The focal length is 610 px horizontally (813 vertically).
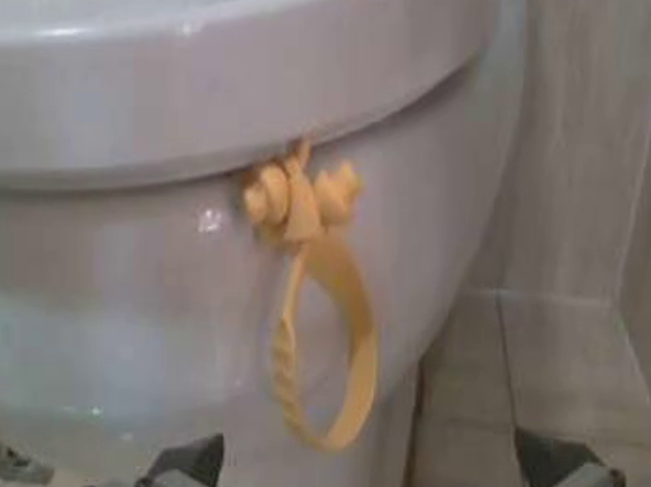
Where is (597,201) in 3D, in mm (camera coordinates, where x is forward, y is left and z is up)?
(855, -395, 48)

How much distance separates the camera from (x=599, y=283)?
0.894 meters

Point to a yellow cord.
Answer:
[312, 296]

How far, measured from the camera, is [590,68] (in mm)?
796

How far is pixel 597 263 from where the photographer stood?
2.900 feet

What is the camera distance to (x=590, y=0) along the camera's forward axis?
0.772 metres

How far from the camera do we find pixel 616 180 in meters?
0.839

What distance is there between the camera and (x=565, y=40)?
0.792 meters

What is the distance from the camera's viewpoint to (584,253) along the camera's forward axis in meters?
0.883

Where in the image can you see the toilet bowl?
[119, 304]

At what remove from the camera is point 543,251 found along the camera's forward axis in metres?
0.890
